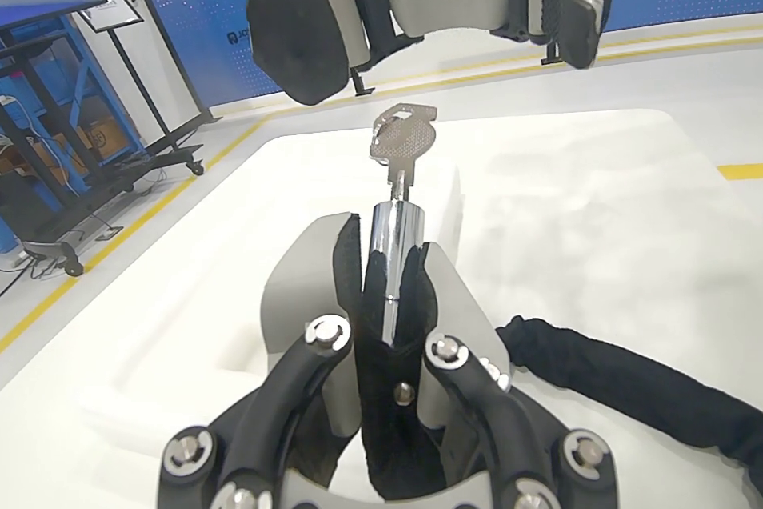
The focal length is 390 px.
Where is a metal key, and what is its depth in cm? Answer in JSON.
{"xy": [403, 133], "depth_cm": 12.4}
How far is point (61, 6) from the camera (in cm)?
197.4
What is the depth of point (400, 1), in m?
0.18
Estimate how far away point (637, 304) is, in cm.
26.1
